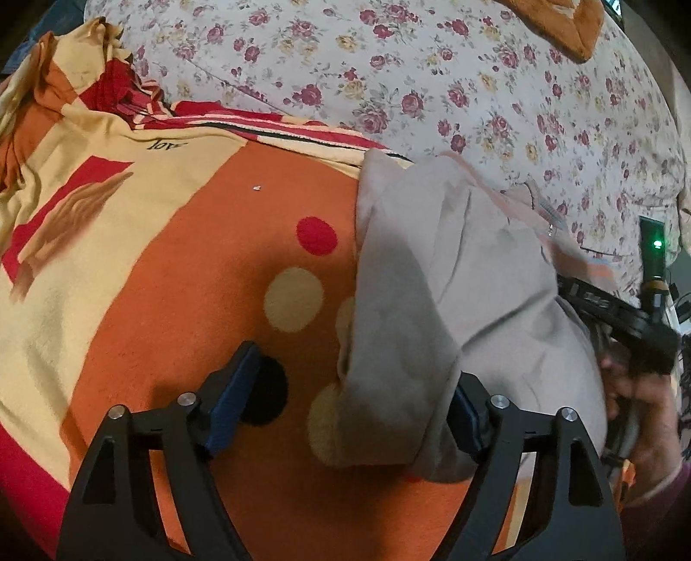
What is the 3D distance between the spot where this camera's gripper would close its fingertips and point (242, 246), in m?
0.082

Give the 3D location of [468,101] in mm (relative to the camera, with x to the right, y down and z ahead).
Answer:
(145, -210, 229)

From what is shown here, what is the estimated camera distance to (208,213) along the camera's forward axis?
15.3 cm

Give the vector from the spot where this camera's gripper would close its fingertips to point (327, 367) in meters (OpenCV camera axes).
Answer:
(-0.007, 0.004, -0.008)

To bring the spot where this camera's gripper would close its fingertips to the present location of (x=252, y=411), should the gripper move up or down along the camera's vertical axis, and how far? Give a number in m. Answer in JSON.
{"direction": "down", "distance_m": 0.019}

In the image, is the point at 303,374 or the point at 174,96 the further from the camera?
the point at 174,96

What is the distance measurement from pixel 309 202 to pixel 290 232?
0.125 feet

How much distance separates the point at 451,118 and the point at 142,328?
33.1cm

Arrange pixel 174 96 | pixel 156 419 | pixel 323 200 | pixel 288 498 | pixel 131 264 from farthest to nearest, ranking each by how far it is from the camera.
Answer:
pixel 174 96
pixel 323 200
pixel 131 264
pixel 288 498
pixel 156 419

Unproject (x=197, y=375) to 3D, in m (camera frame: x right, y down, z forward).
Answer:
(-0.063, 0.040, 0.100)

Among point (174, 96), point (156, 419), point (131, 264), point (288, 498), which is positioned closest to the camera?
point (156, 419)

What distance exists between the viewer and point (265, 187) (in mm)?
187

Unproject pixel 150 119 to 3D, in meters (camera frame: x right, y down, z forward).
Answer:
(-0.215, -0.185, 0.198)

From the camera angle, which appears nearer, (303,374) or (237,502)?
(237,502)

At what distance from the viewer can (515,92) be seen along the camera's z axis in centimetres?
21.8

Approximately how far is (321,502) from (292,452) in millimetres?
26

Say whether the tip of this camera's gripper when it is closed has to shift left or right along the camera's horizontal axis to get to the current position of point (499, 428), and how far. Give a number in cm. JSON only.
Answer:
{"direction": "right", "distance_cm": 4.6}

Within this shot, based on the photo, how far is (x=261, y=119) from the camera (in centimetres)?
24.1

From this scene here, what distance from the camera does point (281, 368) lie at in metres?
0.115

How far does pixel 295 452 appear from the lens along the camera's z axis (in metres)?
0.095

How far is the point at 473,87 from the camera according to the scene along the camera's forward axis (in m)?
0.222

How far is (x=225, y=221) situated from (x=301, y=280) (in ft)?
0.208

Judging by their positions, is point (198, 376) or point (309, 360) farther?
point (309, 360)

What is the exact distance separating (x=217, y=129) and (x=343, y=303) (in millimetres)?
219

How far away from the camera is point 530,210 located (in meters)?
0.254

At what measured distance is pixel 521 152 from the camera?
0.247m

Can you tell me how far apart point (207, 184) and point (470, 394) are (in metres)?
0.203
